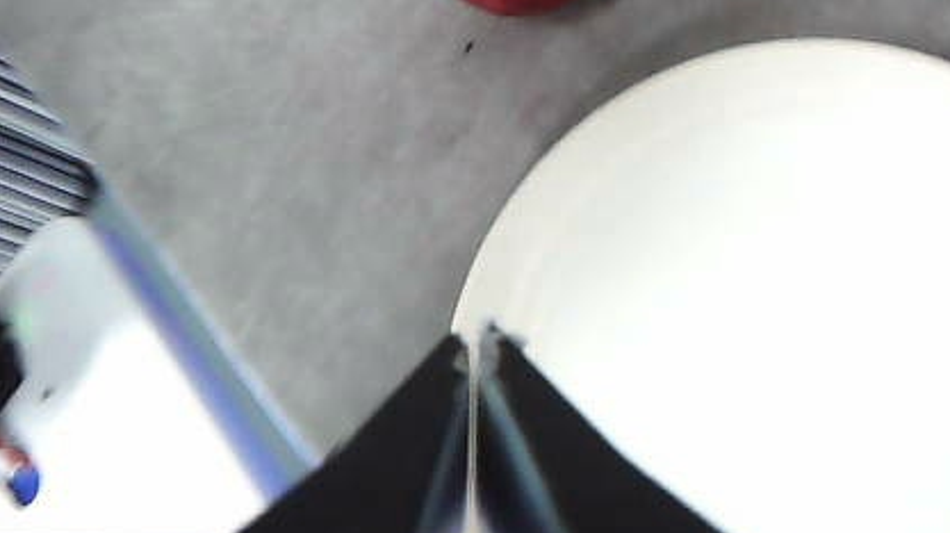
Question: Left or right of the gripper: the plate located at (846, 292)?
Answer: Right

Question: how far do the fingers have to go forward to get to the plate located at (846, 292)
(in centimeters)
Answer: 14.8 centimeters

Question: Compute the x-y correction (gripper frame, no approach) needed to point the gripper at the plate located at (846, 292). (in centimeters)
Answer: 10.4 centimeters right, then 7.1 centimeters down

